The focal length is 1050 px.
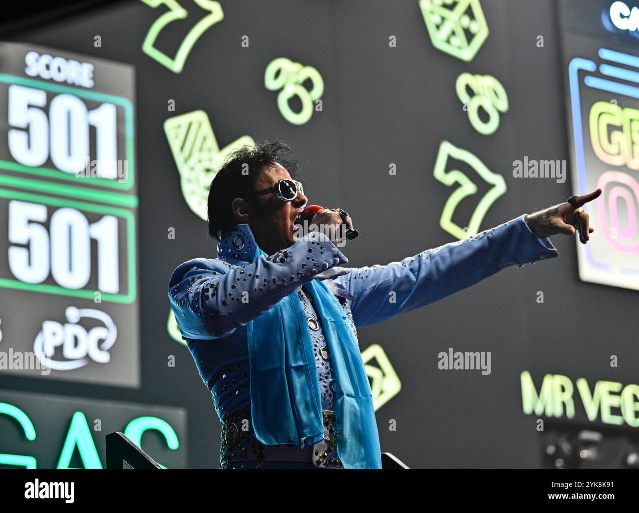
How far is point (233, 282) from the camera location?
2.29m

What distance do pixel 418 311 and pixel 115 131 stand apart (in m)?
1.95

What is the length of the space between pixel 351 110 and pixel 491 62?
1010mm

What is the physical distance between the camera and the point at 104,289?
186 inches

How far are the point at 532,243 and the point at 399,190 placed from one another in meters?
3.19

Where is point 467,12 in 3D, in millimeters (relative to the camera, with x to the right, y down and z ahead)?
(893, -1470, 6312)

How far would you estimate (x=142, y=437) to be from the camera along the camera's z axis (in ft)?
15.3

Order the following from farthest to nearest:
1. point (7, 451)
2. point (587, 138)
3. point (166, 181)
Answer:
point (587, 138)
point (166, 181)
point (7, 451)

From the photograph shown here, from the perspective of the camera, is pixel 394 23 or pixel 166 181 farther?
pixel 394 23

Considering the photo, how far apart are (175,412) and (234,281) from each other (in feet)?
8.68

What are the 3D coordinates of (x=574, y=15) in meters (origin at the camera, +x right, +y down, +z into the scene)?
(1.54, -1.45, 6.32)

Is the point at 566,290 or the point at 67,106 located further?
the point at 566,290

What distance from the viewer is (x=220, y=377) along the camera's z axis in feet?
7.89

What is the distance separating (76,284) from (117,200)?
46 cm

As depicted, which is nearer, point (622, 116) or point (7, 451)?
point (7, 451)

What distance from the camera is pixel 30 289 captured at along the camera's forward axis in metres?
4.49

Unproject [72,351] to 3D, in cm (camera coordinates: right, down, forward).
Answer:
(-107, 41, 454)

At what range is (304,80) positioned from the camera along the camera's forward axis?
5.65 meters

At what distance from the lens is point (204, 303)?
2297 mm

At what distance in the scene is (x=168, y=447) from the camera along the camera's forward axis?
15.6ft

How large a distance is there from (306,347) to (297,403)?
0.52 feet

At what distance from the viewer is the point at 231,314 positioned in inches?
89.1

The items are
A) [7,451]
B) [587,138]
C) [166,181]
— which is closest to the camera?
[7,451]
